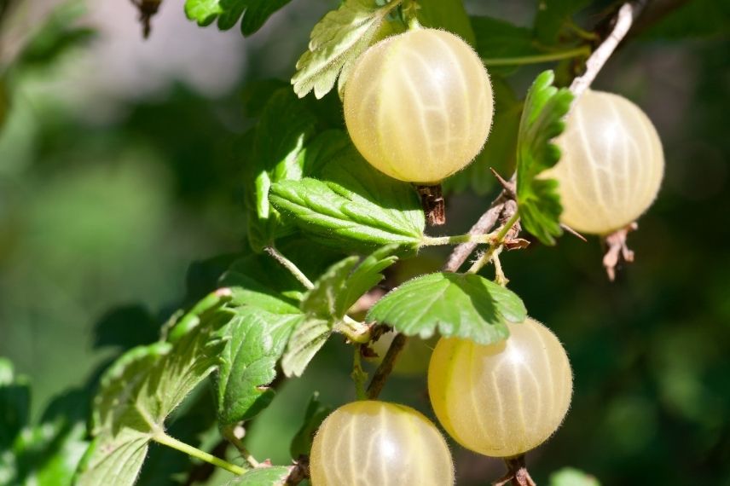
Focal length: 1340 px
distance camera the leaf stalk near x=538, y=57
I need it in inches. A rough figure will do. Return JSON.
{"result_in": 7}
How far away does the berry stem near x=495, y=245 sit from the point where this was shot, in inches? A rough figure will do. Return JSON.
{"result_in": 6}
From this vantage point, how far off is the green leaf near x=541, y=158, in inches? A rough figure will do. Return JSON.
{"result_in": 6}
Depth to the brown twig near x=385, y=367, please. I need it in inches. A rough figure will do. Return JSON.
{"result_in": 6}
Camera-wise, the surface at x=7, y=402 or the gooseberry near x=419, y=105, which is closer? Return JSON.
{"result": "gooseberry near x=419, y=105"}
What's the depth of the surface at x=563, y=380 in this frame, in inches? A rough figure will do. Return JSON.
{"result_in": 6}
